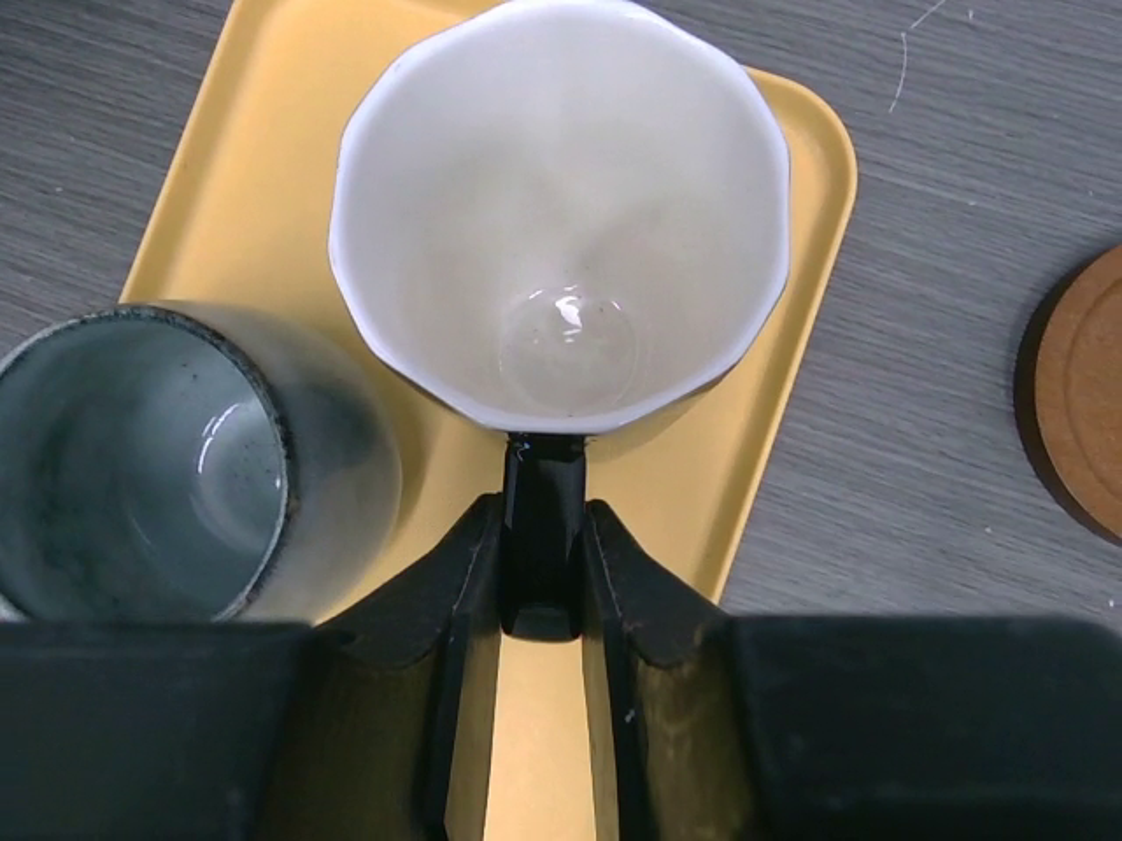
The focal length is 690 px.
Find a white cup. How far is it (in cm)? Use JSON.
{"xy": [558, 244], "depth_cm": 15.9}
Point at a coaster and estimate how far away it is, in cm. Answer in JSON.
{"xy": [1070, 367], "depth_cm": 21.9}
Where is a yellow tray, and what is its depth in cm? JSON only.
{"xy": [235, 235], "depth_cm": 24.3}
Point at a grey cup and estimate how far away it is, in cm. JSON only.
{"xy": [200, 465], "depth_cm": 22.7}
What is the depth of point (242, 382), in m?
0.225
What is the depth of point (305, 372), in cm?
16.7
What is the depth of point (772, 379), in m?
0.227
